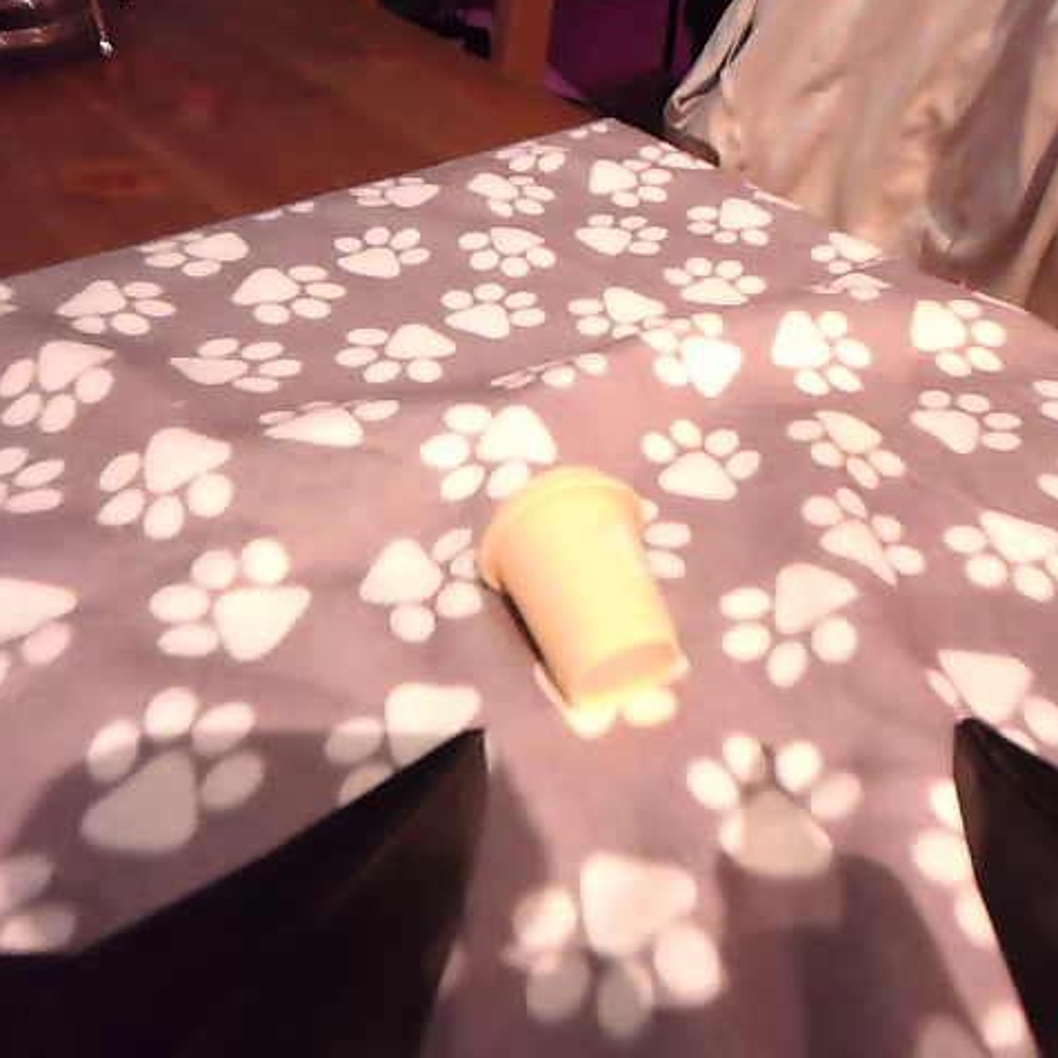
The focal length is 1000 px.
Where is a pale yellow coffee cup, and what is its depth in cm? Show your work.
Pixel: (563, 547)
Edges: (543, 473), (607, 702)
Apparent size = √((607 − 543)² + (702 − 473)²) = 238 px
True size ≈ 4.9 cm
Depth = focal length × true size / apparent size = 1000 × 4.9 / 238 = 20.6 cm
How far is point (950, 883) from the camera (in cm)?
17.3
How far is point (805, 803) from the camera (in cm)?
18.8
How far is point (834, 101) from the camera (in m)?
0.545
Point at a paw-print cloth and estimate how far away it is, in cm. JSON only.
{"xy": [247, 447], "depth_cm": 24.4}
